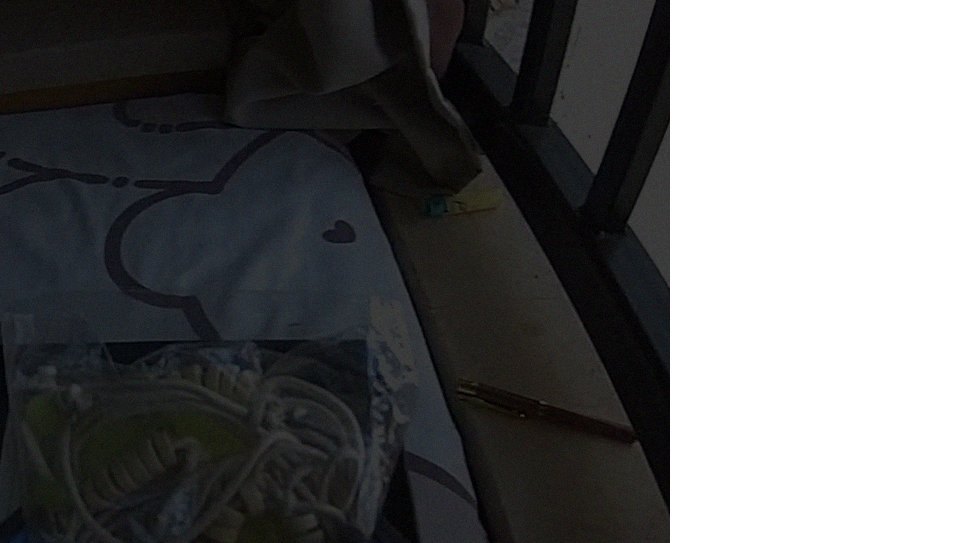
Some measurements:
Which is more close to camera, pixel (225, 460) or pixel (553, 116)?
pixel (225, 460)
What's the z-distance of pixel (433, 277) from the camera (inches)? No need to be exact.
23
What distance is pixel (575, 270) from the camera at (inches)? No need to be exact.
19
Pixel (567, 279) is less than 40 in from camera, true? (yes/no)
Yes
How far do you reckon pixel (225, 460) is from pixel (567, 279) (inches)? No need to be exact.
16
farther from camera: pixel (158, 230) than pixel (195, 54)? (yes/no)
No
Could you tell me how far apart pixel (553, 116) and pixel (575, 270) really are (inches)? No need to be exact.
6
